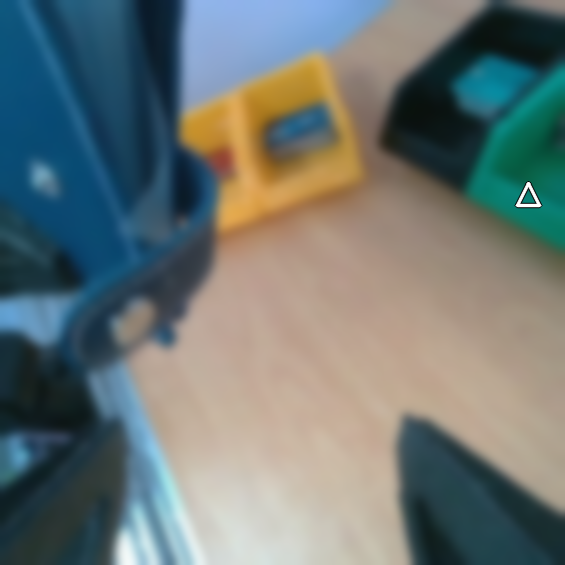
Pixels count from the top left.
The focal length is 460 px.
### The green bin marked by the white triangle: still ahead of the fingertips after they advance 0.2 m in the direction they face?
yes

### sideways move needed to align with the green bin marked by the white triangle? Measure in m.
0.225 right

